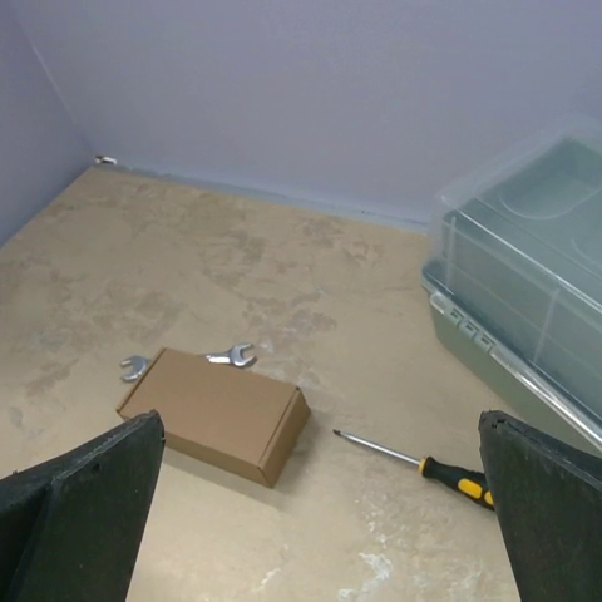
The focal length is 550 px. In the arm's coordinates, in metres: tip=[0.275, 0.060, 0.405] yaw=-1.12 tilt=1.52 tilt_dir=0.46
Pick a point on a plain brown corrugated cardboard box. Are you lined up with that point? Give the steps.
Plain brown corrugated cardboard box: pixel (235, 413)
Going straight down, the gripper lands: below the picture
Offset right in the picture ≈ -0.150 m
Offset up in the picture ≈ 0.202 m
Picture right, in the arm's axes = (cos(yaw), sin(yaw)) = (cos(-1.12), sin(-1.12)) = (0.436, -0.900)
Picture up, in the arm's axes = (-sin(yaw), cos(yaw)) = (0.900, 0.436)
Move = offset right · picture right + offset up · picture up = -0.150 · (0.436, -0.900) + 0.202 · (0.900, 0.436) = (0.116, 0.223) m
Goal = tip + move = (0.275, 0.060) + (0.116, 0.223) = (0.391, 0.283) m
Length of the move = √(0.116² + 0.223²) = 0.251 m
Lined up (within 0.02 m)? 0.251 ≥ 0.02, so no
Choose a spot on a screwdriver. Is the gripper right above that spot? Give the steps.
Screwdriver: pixel (464, 479)
Going straight down, the gripper lands: below the picture
Offset right in the picture ≈ 0.069 m
Offset up in the picture ≈ 0.128 m
Picture right, in the arm's axes = (cos(yaw), sin(yaw)) = (cos(-1.12), sin(-1.12)) = (0.436, -0.900)
Picture up, in the arm's axes = (-sin(yaw), cos(yaw)) = (0.900, 0.436)
Move = offset right · picture right + offset up · picture up = 0.069 · (0.436, -0.900) + 0.128 · (0.900, 0.436) = (0.145, -0.006) m
Goal = tip + move = (0.275, 0.060) + (0.145, -0.006) = (0.420, 0.054) m
Length of the move = √(0.145² + (-0.006)²) = 0.145 m
Lined up (within 0.02 m)? 0.145 ≥ 0.02, so no
